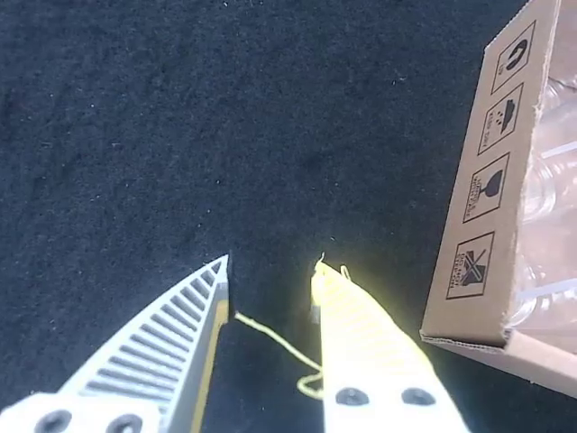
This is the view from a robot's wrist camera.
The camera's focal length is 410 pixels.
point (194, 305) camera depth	4.3 inches
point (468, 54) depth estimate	8.2 inches
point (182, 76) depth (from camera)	7.3 inches
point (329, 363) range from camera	3.5 inches
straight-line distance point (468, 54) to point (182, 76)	5.6 inches
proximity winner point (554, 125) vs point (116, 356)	Point (116, 356)
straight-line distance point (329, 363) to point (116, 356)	1.8 inches
